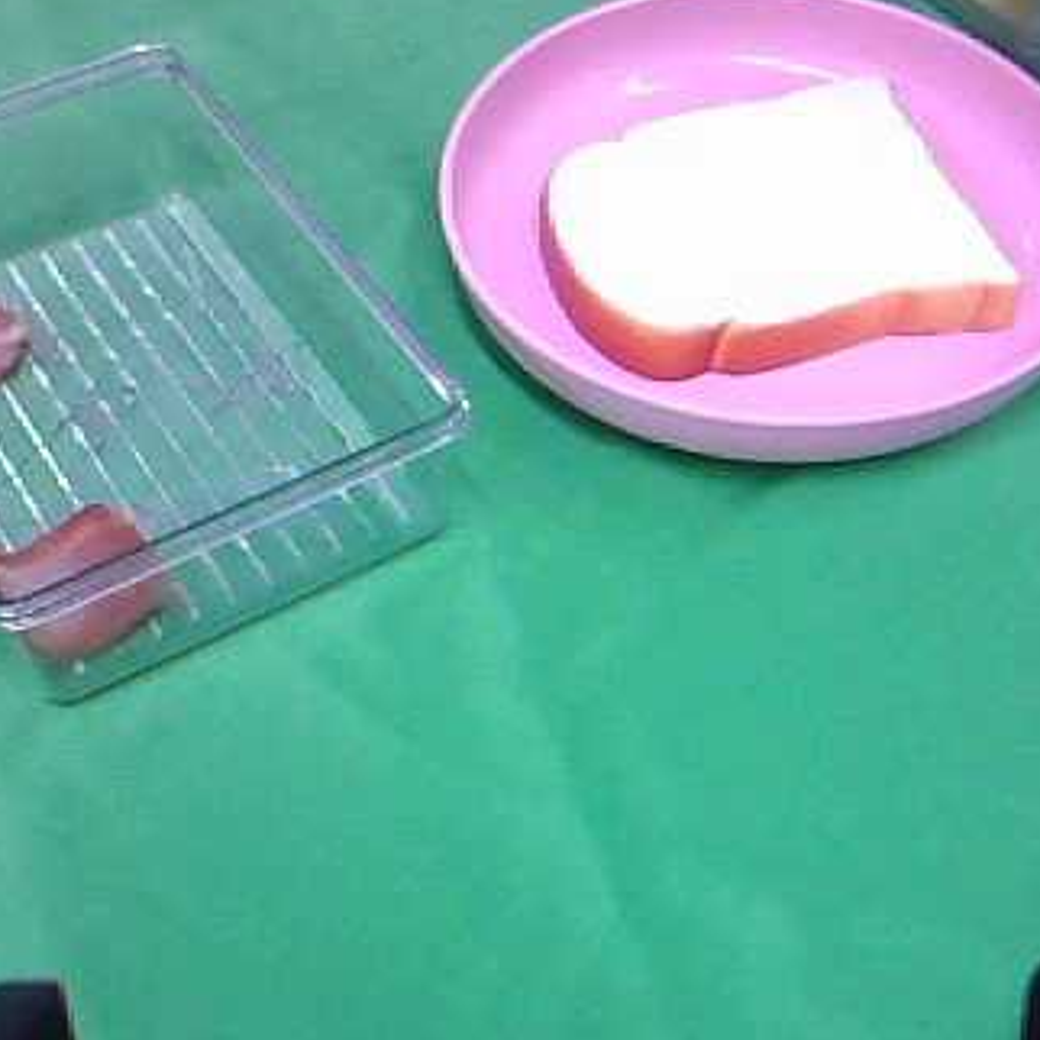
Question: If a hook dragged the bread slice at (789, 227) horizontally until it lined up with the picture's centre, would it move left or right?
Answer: left

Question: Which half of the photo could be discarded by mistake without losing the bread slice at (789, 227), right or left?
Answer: left

